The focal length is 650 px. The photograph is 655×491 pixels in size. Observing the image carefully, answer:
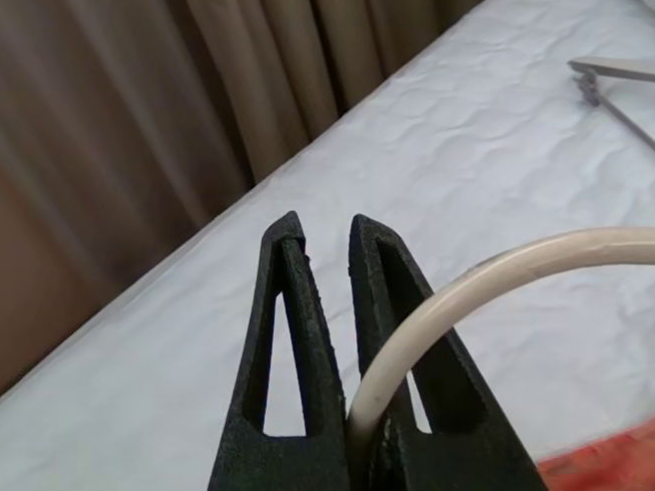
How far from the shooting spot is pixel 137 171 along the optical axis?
156.0 cm

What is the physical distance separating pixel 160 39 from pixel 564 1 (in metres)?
0.87

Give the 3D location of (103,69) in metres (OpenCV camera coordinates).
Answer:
(-0.496, -0.389, 1.397)

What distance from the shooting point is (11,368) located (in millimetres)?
1519

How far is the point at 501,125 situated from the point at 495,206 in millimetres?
157

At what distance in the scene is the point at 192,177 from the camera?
64.58 inches

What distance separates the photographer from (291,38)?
1.54 m

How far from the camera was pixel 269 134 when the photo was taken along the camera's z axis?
156.9 cm

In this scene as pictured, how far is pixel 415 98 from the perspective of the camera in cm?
98.9

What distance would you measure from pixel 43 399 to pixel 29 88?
859 mm

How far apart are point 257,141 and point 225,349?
94.5 centimetres

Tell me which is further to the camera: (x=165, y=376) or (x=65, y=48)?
(x=65, y=48)

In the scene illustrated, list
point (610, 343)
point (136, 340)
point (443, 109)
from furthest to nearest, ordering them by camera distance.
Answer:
point (443, 109), point (136, 340), point (610, 343)

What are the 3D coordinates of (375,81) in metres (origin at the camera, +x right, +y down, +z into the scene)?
(0.124, -0.428, 1.698)

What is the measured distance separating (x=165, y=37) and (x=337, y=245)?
90.6 centimetres

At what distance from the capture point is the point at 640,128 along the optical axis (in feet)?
2.68

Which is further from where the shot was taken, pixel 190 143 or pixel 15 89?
pixel 190 143

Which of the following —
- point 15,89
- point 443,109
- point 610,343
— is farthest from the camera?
point 15,89

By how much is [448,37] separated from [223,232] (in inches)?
20.30

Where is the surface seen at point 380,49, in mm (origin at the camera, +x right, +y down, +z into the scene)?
(139, -521, 1730)

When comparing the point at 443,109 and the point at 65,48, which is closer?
the point at 443,109

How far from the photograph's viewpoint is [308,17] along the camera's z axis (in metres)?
1.55

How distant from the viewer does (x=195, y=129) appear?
1.62 m
